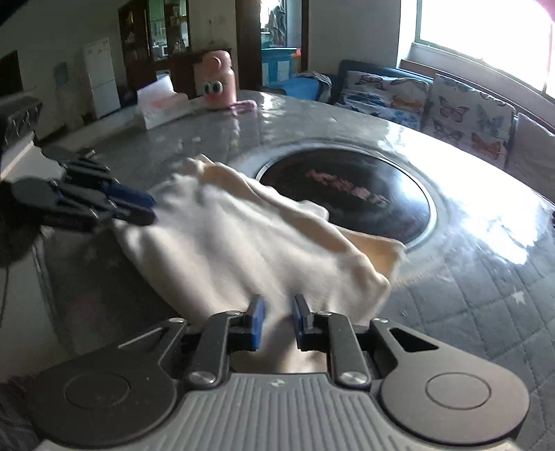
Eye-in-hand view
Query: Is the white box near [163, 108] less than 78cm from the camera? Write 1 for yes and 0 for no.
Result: 1
